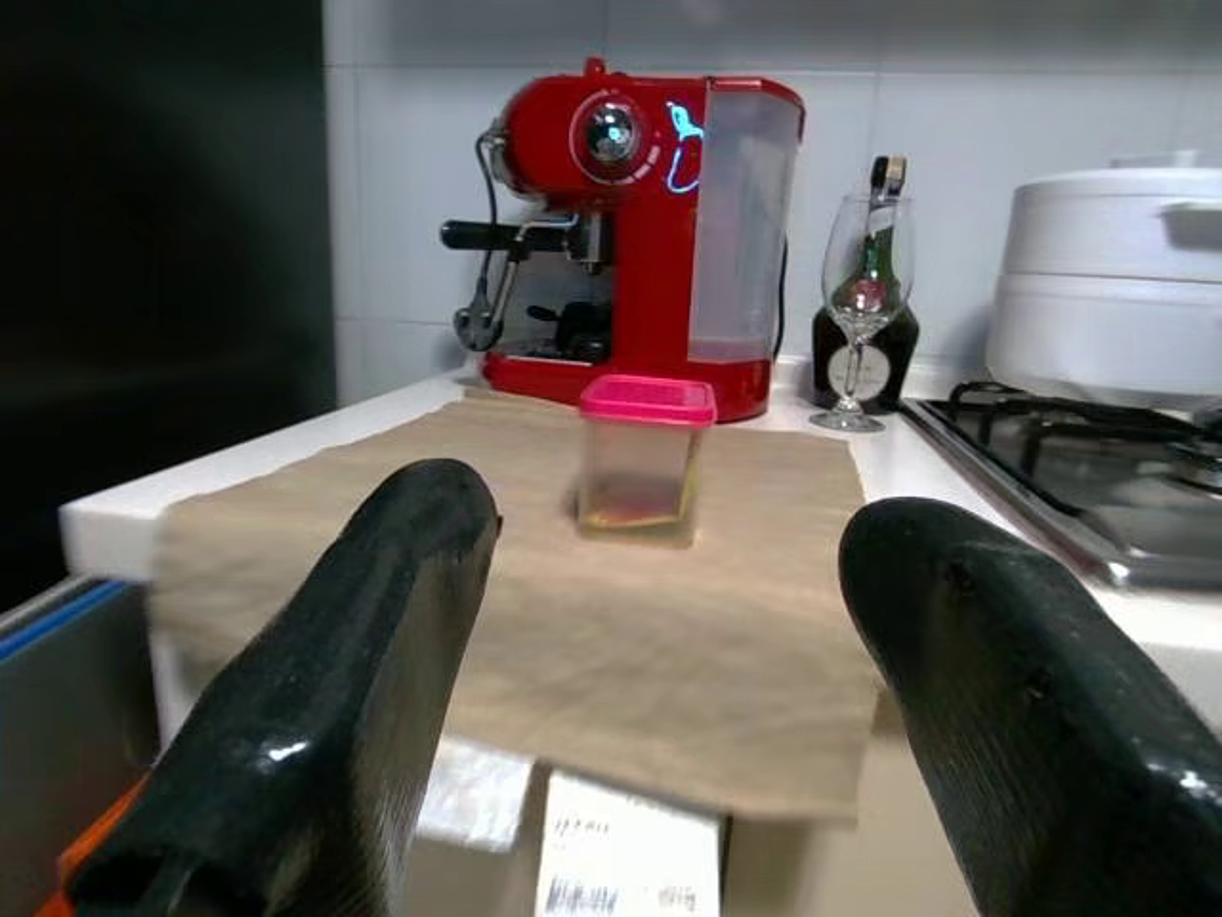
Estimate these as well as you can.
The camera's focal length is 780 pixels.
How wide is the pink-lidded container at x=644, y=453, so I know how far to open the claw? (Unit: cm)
About 5.4 centimetres

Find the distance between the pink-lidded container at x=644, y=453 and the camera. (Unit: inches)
About 14.3 inches

